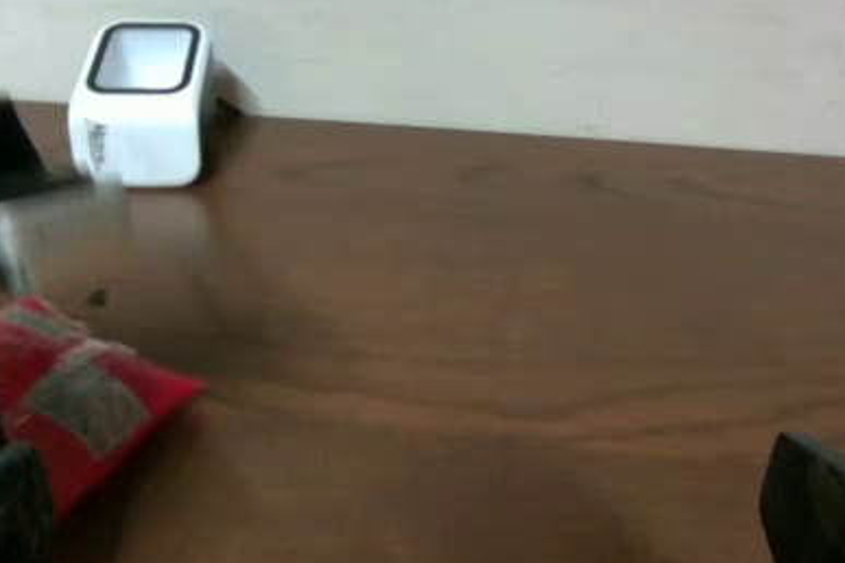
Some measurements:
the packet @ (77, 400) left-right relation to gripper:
left
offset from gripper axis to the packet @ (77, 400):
13.0 cm to the left, 10.5 cm down
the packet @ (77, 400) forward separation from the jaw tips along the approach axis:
16.2 cm
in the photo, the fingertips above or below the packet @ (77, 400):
below
